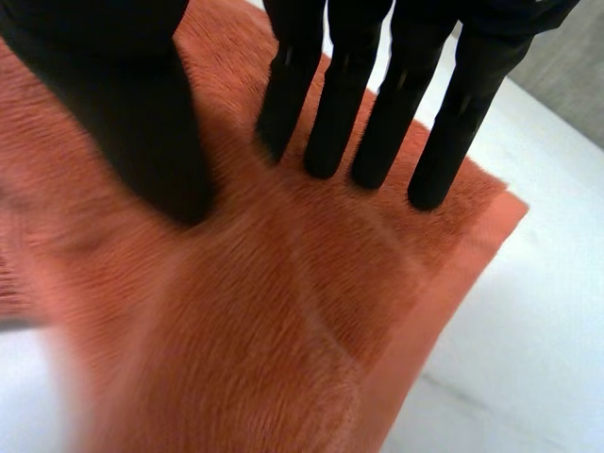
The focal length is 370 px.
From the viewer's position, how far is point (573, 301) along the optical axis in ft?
0.831

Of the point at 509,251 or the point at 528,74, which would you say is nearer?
the point at 509,251

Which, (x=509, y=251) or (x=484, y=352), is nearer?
(x=484, y=352)

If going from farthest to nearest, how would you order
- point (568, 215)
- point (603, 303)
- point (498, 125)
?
1. point (498, 125)
2. point (568, 215)
3. point (603, 303)

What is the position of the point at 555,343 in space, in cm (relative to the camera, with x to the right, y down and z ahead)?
(15.7, 7.3, 22.6)

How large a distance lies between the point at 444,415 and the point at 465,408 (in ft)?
0.044

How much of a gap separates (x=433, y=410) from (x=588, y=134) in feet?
1.694

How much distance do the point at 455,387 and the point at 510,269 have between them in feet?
0.355

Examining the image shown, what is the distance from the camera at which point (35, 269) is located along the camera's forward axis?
5.44 inches

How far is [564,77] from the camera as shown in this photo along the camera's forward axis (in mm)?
519

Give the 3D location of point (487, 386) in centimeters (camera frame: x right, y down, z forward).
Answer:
(10.0, 8.7, 19.6)

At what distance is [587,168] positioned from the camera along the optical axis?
438 millimetres

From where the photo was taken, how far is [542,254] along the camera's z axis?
282 mm

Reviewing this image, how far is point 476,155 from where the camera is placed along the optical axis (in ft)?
1.252

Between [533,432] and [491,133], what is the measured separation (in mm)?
334

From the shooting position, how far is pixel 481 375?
0.199 meters

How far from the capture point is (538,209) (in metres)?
0.335

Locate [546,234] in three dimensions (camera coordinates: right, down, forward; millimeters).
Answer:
(206, 9, 305)

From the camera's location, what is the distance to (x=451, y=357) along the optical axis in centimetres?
20.1

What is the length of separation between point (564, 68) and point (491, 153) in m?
0.254

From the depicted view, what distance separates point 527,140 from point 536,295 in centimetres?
26.7

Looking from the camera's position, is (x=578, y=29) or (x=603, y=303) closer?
(x=603, y=303)

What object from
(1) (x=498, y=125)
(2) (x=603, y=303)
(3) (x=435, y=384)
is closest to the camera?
(3) (x=435, y=384)
